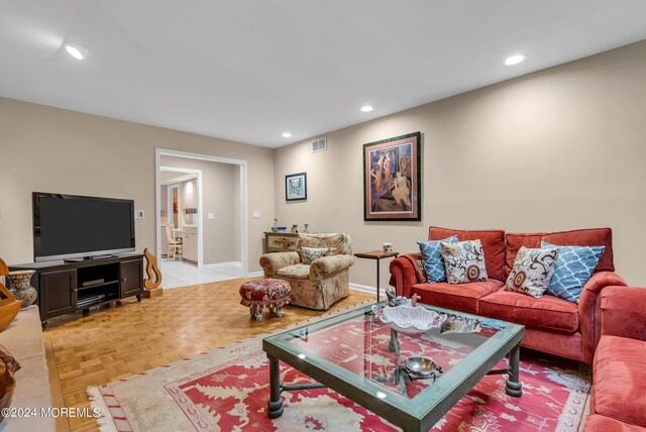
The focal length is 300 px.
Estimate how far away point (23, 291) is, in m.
2.23
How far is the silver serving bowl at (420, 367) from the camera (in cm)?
139.1
